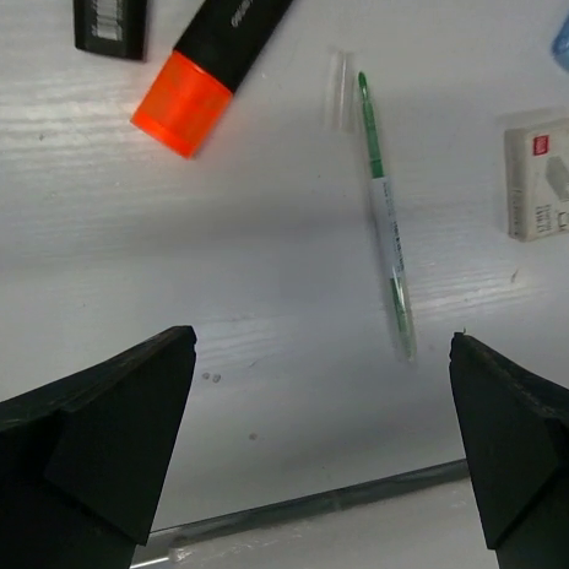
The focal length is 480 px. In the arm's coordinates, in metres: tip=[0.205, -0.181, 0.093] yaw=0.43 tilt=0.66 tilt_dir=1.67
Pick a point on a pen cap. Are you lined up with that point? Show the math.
Pen cap: pixel (184, 104)
Spot straight below the gripper: (283, 277)
Gap right in the image ≈ -0.038 m
Gap up in the image ≈ 0.075 m
Image right, in the arm's axes = (cos(yaw), sin(yaw)) = (cos(0.43), sin(0.43)) = (0.909, 0.417)
Image up, in the arm's axes = (-sin(yaw), cos(yaw)) = (-0.417, 0.909)
Move = gap right · image right + gap up · image up = -0.038 · (0.909, 0.417) + 0.075 · (-0.417, 0.909) = (-0.066, 0.052) m
Goal = tip + move = (0.205, -0.181) + (-0.066, 0.052) = (0.139, -0.129) m
Length of the move = √((-0.066)² + 0.052²) = 0.084 m
Lined up (within 0.02 m)? 0.084 ≥ 0.02, so no
